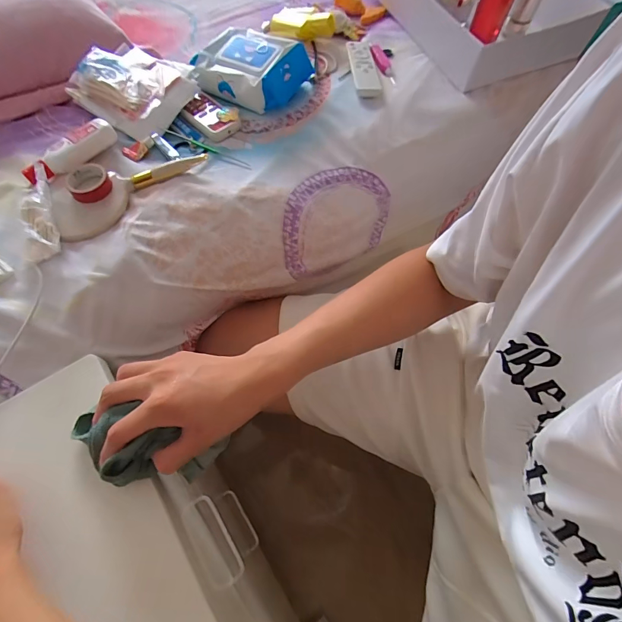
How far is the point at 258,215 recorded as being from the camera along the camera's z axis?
466mm

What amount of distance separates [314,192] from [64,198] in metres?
0.337

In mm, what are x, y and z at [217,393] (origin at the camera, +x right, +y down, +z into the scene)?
(-83, 73, 302)

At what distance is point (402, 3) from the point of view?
0.668 metres

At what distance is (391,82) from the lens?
0.577 metres

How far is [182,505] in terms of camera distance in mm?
412

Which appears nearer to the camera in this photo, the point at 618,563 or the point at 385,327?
the point at 618,563

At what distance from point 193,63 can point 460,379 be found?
609 millimetres

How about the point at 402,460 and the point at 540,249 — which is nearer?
the point at 540,249

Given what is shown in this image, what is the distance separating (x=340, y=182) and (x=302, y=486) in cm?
130.0

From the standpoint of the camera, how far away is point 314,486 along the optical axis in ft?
4.787

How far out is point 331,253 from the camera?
1.790 ft

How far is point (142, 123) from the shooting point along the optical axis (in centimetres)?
50.6

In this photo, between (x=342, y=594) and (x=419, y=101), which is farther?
(x=342, y=594)

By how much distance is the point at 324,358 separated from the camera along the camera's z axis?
0.351 m

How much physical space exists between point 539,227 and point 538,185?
3.1 centimetres

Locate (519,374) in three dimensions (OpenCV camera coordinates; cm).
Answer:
(17.0, 5.2, 30.4)

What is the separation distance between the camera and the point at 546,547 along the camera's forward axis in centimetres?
28.4

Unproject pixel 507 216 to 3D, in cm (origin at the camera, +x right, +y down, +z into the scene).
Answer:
(15.5, -7.5, 29.7)

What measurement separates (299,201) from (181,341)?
256 millimetres

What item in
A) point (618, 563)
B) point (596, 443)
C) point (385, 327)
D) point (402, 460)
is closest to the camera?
point (596, 443)

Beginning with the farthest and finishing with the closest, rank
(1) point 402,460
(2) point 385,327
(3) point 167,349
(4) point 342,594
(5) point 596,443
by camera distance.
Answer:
(4) point 342,594
(1) point 402,460
(3) point 167,349
(2) point 385,327
(5) point 596,443
